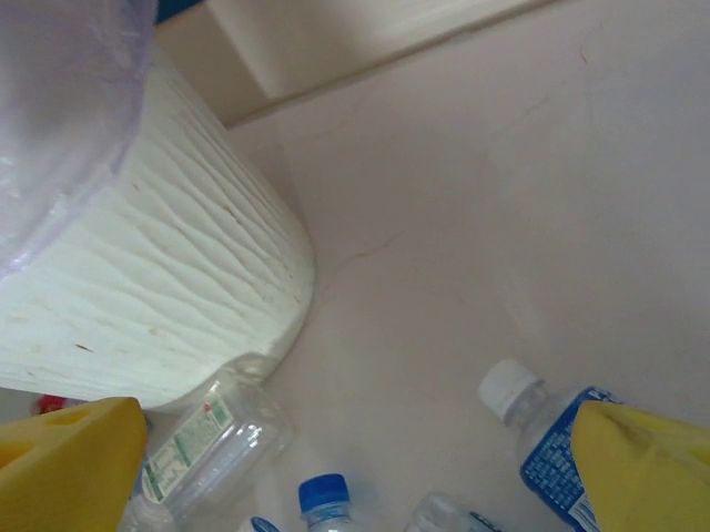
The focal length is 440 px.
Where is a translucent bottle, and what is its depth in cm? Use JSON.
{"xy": [230, 435], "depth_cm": 27.8}
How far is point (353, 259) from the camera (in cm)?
37.5
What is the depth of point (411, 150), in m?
0.408
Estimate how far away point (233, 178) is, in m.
0.284
